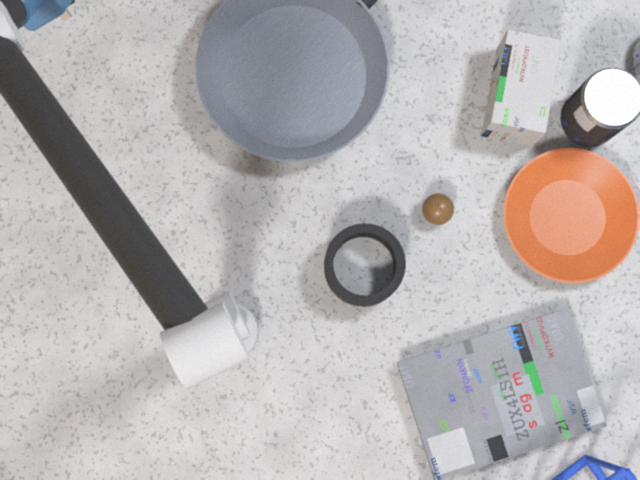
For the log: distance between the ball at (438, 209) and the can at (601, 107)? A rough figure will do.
0.2 metres.

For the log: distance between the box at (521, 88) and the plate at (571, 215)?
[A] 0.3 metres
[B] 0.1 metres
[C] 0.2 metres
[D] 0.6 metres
[C]

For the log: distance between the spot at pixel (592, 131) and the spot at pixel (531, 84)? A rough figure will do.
0.1 metres.

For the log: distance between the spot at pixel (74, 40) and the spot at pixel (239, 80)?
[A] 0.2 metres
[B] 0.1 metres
[A]

